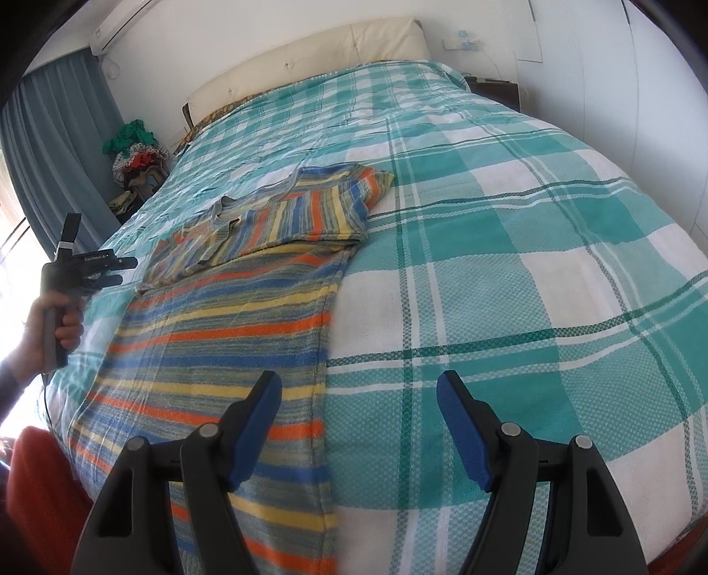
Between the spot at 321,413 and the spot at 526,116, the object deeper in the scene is the spot at 526,116.
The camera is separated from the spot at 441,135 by 38.8 centimetres.
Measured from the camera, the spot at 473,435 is 7.2 centimetres away.
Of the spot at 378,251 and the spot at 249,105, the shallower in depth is the spot at 378,251.
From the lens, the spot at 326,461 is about 13.1 centimetres away.
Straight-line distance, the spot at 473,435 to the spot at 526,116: 60.8 centimetres.
